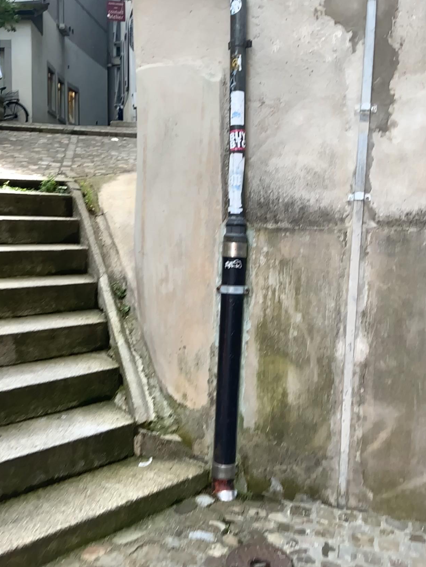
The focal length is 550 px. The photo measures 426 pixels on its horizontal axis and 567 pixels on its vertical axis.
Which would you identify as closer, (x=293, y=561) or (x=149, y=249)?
(x=293, y=561)

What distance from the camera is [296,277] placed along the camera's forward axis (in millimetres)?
2571

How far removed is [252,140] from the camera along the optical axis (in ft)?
8.71

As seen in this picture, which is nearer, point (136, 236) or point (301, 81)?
point (301, 81)

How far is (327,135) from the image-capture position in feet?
8.40

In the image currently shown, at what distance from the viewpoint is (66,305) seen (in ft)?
11.0

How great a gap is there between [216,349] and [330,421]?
62 centimetres

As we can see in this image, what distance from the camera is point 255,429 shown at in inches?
103

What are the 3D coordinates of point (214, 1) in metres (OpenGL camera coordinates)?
(0.01, 1.36, -2.64)

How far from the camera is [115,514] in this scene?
7.53 feet

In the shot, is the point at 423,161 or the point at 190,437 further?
the point at 190,437

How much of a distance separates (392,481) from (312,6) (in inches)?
86.4

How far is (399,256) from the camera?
244 centimetres

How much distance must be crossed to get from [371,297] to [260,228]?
0.61 m

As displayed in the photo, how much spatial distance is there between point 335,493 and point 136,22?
250cm

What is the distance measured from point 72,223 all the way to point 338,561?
294cm

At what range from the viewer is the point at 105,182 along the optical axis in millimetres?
4701

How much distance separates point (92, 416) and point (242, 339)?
0.83m

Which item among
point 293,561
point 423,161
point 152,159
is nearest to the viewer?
point 293,561

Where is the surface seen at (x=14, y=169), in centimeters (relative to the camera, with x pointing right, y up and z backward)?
(-170, 98, -477)

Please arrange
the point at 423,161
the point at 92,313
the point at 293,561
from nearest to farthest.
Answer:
the point at 293,561
the point at 423,161
the point at 92,313

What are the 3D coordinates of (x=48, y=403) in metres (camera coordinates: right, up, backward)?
(-0.81, -0.59, -2.73)

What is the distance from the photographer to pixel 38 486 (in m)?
2.39
